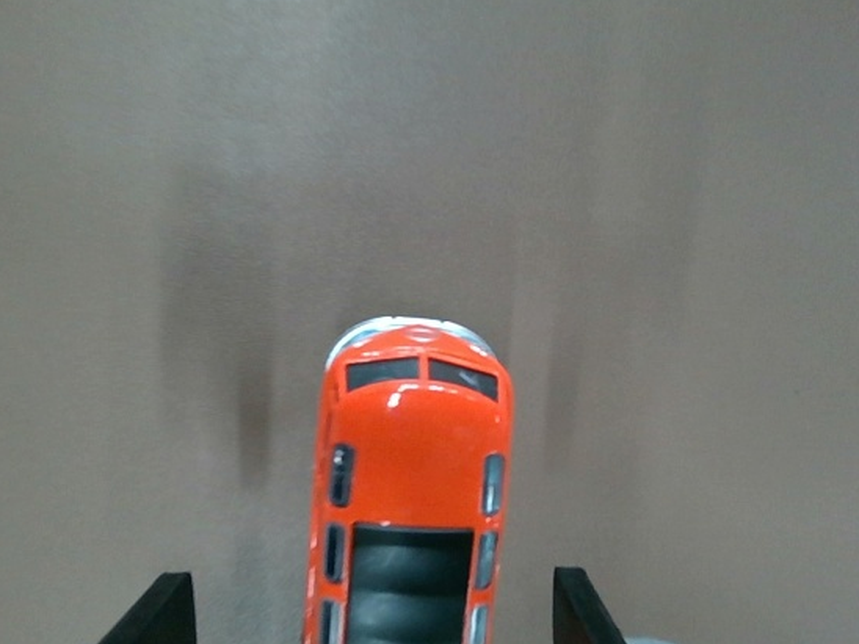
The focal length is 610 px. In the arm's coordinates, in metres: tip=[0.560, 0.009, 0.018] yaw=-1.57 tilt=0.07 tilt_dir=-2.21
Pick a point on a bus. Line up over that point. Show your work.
Bus: at (408, 522)
Going straight down, the gripper lands at: (377, 582)
Offset right in the picture ≈ 0.008 m
Offset up in the picture ≈ 0.027 m
Picture right, in the arm's axes = (cos(yaw), sin(yaw)) = (cos(-1.57), sin(-1.57)) = (0.001, -1.000)
Picture up, in the arm's axes = (-sin(yaw), cos(yaw)) = (1.000, 0.001)
Move = offset right × picture right + offset up × picture up = 0.008 × (0.001, -1.000) + 0.027 × (1.000, 0.001) = (0.027, -0.008) m
Goal = tip + move = (0.560, 0.009) + (0.027, -0.008) = (0.587, 0.001) m
Length of the move = √(0.027² + (-0.008)²) = 0.028 m
Lined up before the move (within 0.02 m)? 0.028 ≥ 0.02, so no
